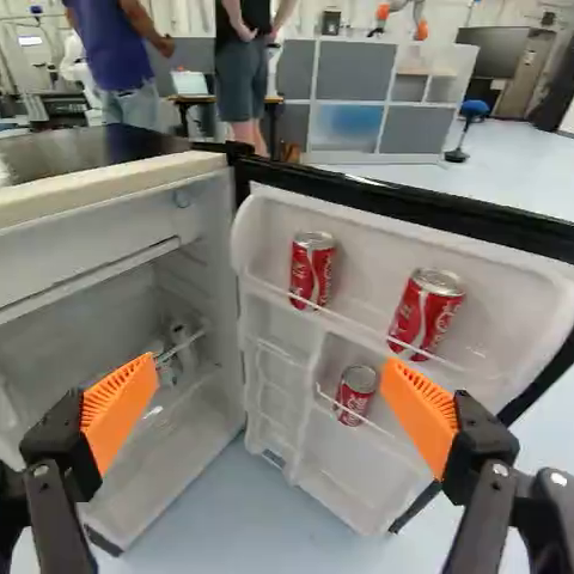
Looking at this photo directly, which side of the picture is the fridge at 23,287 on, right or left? Left
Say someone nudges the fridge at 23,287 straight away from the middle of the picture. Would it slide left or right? Left
